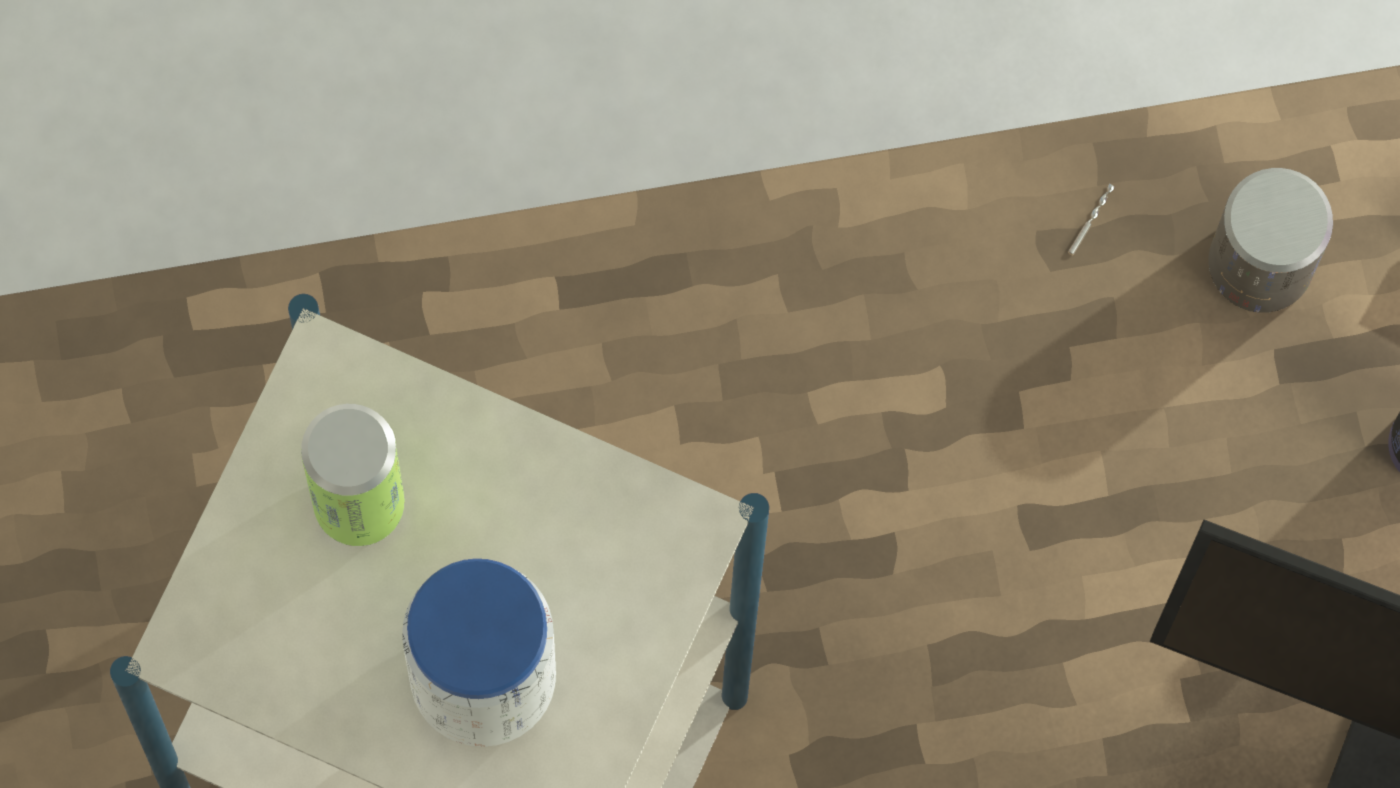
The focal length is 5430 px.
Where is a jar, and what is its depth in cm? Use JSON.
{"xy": [480, 652], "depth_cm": 300.9}
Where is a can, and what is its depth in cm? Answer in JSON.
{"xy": [1270, 240], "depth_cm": 368.3}
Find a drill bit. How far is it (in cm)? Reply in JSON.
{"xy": [1089, 222], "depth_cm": 379.5}
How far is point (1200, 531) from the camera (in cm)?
329.1
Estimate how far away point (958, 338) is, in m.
3.776
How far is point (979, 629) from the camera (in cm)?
372.4
